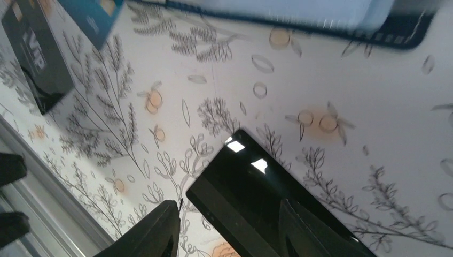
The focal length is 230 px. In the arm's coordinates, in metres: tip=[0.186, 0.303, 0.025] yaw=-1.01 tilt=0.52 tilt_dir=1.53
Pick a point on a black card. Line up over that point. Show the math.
Black card: pixel (266, 205)
Going straight down, the gripper lands at: (249, 194)
Error right in the picture ≈ 0.008 m
Error up in the picture ≈ -0.004 m
Picture right, in the arm's axes = (cos(yaw), sin(yaw)) = (cos(-1.01), sin(-1.01)) = (0.532, -0.847)
Picture up, in the arm's axes = (-sin(yaw), cos(yaw)) = (0.847, 0.532)
Move = error right × picture right + error up × picture up = 0.008 × (0.532, -0.847) + (-0.004) × (0.847, 0.532) = (0.001, -0.009) m
New position = tip + move = (0.186, 0.303) + (0.001, -0.009) = (0.187, 0.294) m
Distance to move = √(0.001² + (-0.009)²) = 0.009 m
Lined up to begin with (within 0.02 m)? 0.009 < 0.02, so yes
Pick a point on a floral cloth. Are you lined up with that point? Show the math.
Floral cloth: pixel (374, 123)
Going straight down, the gripper lands at: (249, 194)
Error right in the picture ≈ 0.049 m
Error up in the picture ≈ 0.037 m
Picture right, in the arm's axes = (cos(yaw), sin(yaw)) = (cos(-1.01), sin(-1.01)) = (0.532, -0.847)
Picture up, in the arm's axes = (-sin(yaw), cos(yaw)) = (0.847, 0.532)
Move = error right × picture right + error up × picture up = 0.049 × (0.532, -0.847) + 0.037 × (0.847, 0.532) = (0.057, -0.022) m
New position = tip + move = (0.186, 0.303) + (0.057, -0.022) = (0.243, 0.281) m
Distance to move = √(0.057² + (-0.022)²) = 0.061 m
Lined up (within 0.02 m)? 0.061 ≥ 0.02, so no
